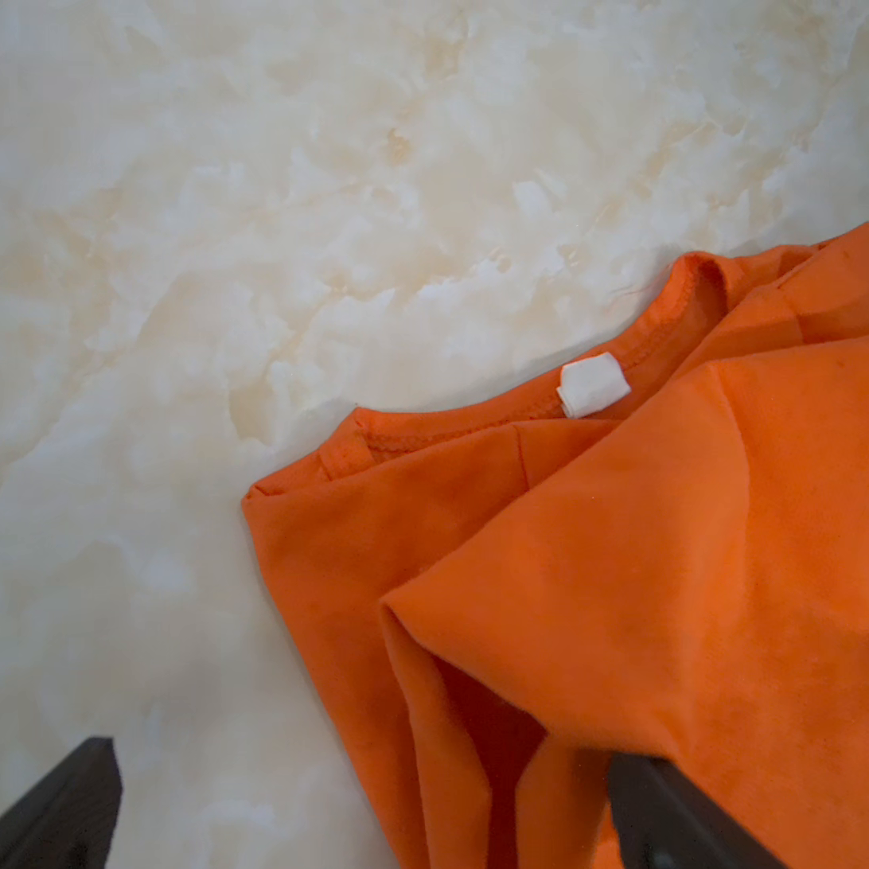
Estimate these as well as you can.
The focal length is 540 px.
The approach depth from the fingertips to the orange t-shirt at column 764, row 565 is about 0.07 metres.
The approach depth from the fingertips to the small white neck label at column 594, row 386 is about 0.11 metres.
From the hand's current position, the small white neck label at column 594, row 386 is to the right.
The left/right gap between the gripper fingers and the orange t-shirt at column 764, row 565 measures 0.12 metres right.
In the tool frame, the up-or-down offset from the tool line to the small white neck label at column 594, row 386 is 0.03 metres up.
